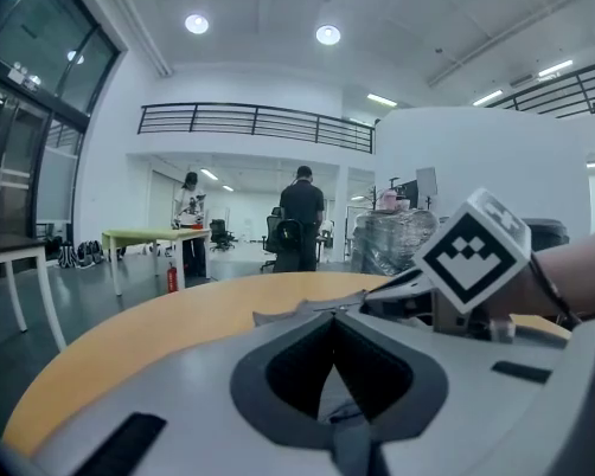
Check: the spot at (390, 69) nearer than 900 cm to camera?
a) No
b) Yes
b
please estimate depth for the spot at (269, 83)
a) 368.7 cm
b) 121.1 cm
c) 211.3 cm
a
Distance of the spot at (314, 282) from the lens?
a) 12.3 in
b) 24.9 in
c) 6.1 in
b
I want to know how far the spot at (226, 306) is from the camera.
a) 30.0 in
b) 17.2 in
b
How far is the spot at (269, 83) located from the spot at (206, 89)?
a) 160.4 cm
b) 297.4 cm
a
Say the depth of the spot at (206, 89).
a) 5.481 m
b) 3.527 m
b
